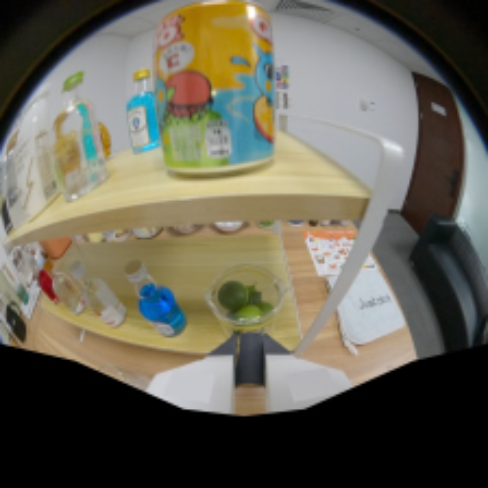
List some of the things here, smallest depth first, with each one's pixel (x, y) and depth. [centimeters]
- blue liquid bottle: [140, 110]; 12.1 cm
- clear glass bottle: [99, 297]; 15.6 cm
- clear glass bottle: [160, 306]; 15.6 cm
- white drawstring bag: [369, 310]; 33.7 cm

